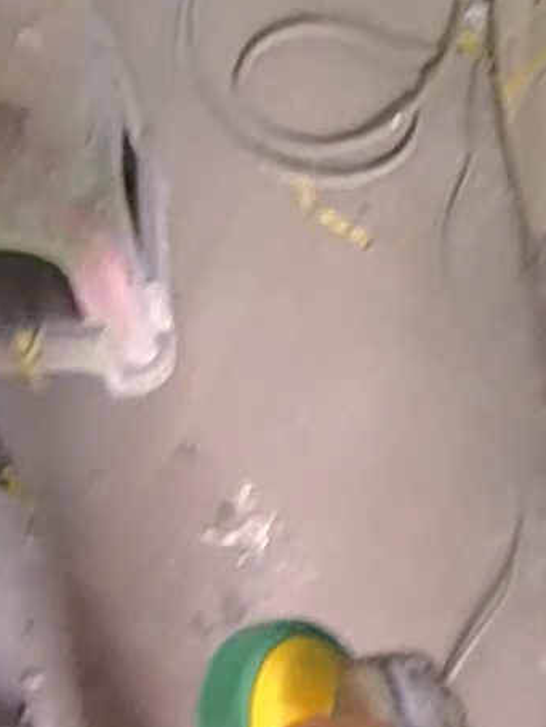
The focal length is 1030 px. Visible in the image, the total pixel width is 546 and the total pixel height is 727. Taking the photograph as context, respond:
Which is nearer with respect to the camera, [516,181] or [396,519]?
[396,519]

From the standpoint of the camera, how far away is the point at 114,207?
47.41 inches

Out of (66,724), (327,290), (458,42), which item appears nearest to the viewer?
(66,724)

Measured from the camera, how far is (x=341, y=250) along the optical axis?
161.6 cm

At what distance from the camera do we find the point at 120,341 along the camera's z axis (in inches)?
54.20

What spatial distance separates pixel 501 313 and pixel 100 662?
2.600 feet

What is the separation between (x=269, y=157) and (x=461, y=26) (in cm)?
43.0

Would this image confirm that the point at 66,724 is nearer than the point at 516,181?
Yes

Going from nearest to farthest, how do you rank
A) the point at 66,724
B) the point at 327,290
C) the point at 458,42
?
1. the point at 66,724
2. the point at 327,290
3. the point at 458,42

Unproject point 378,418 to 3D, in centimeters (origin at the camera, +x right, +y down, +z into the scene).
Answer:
(15.8, 8.3, 152.7)

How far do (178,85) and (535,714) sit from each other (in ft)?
3.72

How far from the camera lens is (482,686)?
136.6cm

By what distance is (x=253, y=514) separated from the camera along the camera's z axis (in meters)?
1.45

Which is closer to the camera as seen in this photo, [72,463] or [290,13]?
[72,463]

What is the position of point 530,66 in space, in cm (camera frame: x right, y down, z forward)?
(40.7, -46.7, 163.3)

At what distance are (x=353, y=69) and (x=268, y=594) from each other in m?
0.88

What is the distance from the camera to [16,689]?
1.33 metres

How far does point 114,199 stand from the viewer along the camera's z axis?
1198mm

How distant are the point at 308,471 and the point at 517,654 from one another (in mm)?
386

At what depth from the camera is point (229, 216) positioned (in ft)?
5.39

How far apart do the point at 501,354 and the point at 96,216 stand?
2.236ft

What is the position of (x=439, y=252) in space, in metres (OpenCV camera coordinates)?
(0.265, -0.176, 1.637)

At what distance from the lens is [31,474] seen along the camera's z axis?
1.48m
